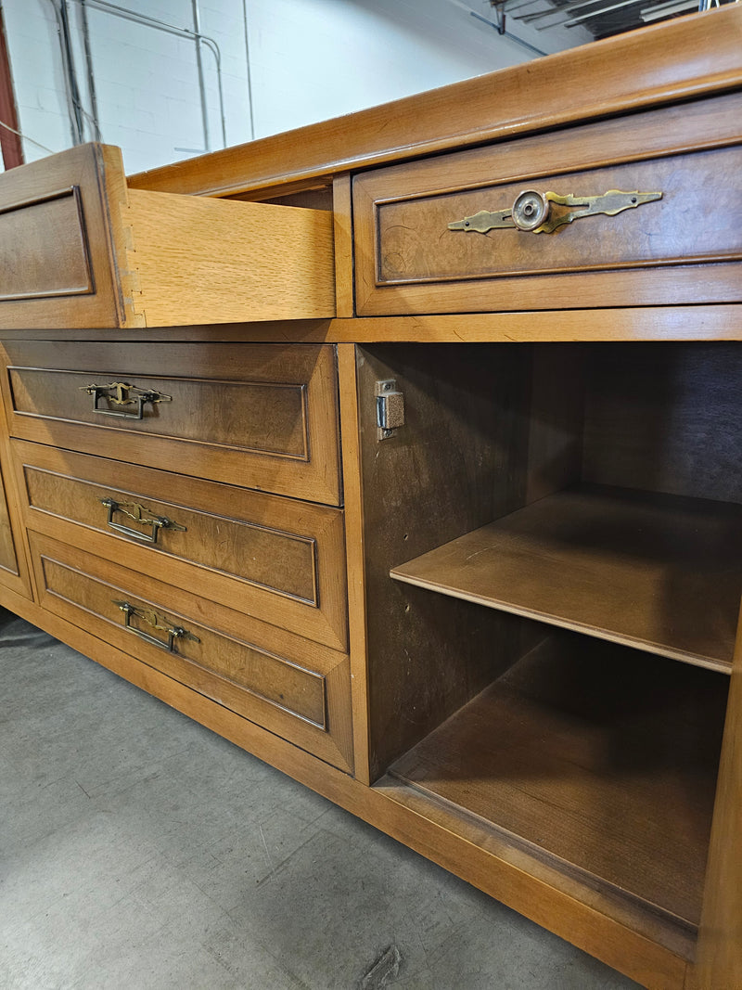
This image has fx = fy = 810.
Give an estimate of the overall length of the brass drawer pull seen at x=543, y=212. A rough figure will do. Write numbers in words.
Seventeen centimetres
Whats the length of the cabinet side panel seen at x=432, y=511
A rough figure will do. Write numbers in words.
Forty-nine centimetres
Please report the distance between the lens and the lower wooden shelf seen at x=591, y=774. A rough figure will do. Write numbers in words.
Eighty-eight centimetres
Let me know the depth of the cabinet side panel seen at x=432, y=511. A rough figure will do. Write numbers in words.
Ninety centimetres
